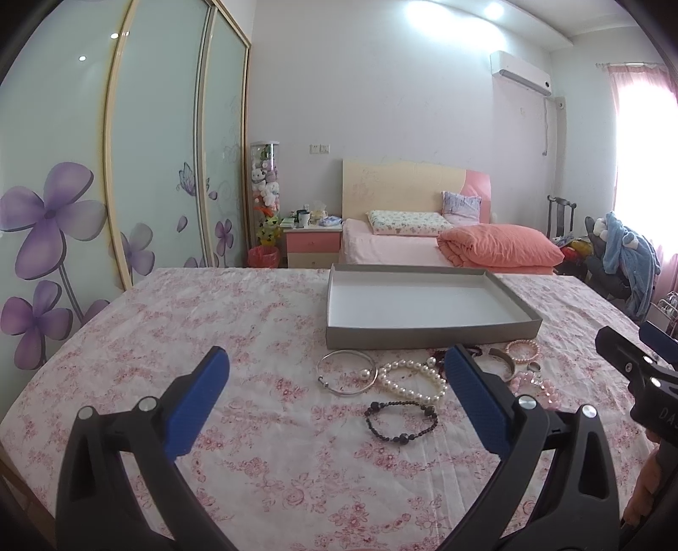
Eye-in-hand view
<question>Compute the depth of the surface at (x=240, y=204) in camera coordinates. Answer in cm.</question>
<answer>Roughly 213.5cm.</answer>
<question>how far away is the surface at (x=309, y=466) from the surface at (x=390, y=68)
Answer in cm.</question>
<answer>That's roughly 269.1cm.</answer>
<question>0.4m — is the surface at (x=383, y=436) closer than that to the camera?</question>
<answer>Yes</answer>
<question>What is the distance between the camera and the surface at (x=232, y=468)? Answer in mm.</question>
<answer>I'd estimate 159mm.</answer>
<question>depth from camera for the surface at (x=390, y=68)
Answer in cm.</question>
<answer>It's about 180.2cm away.</answer>
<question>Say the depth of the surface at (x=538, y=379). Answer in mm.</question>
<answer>Looks like 239mm.</answer>
